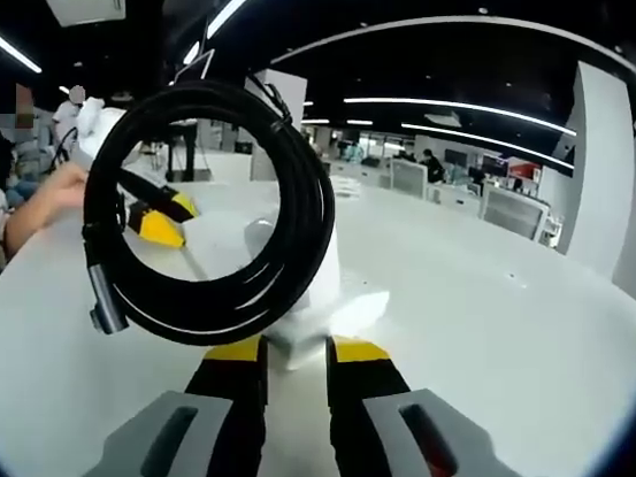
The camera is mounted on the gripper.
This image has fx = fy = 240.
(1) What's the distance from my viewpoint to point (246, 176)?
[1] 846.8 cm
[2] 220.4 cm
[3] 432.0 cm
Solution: 2
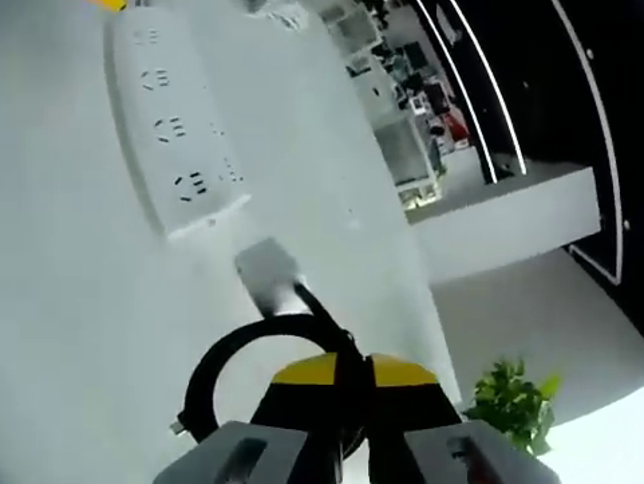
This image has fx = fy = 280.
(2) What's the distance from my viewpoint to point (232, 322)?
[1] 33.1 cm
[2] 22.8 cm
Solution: 2
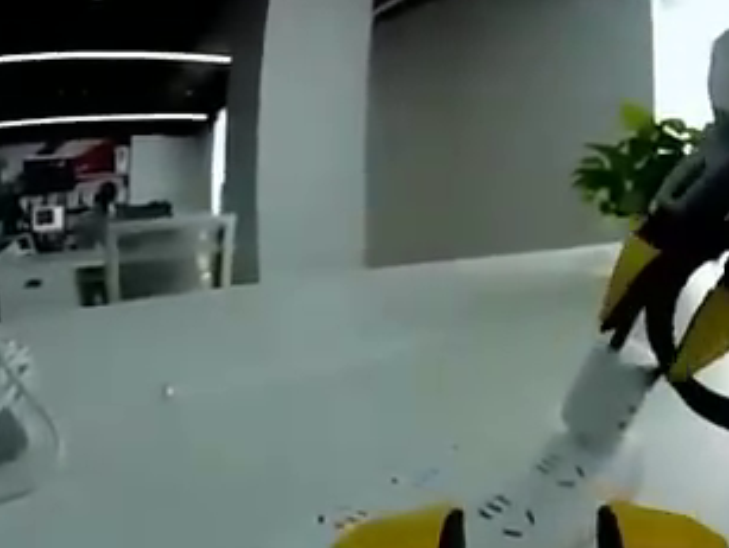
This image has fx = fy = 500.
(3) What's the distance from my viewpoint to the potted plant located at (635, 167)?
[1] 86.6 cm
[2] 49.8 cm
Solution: 1
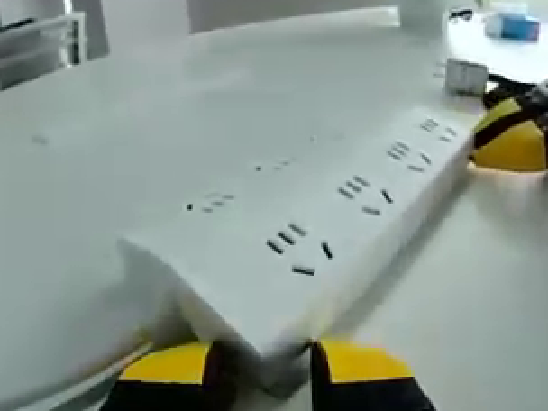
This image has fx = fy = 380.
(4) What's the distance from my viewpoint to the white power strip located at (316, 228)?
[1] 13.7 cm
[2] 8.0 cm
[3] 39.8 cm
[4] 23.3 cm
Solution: 1
